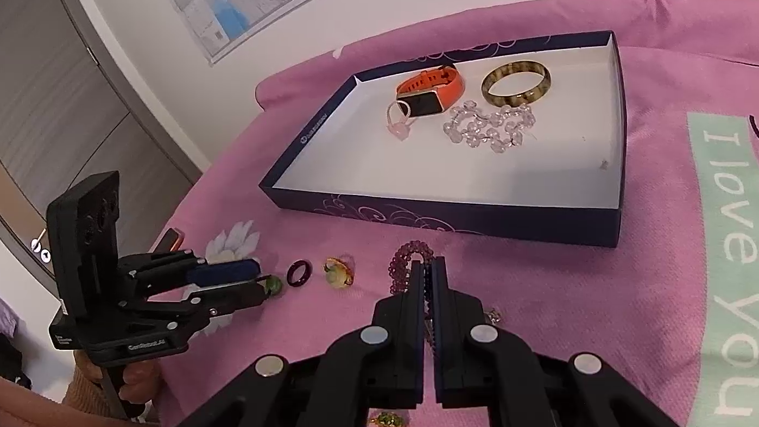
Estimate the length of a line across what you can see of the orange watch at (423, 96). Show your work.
Actual size ≈ 6.1 cm
Endpoints: (402, 108), (461, 76)
Apparent size = √((461 − 402)² + (108 − 76)²) = 67 px
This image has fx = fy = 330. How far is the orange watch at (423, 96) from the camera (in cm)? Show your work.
Distance = focal length × actual size / apparent size = 330 × 6.1 / 67 = 30.0 cm
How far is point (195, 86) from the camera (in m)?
0.820
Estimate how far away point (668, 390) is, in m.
0.089
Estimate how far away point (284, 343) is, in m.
0.191
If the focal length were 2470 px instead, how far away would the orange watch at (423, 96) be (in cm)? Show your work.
Distance = focal length × actual size / apparent size = 2470 × 6.1 / 67 = 224.9 cm
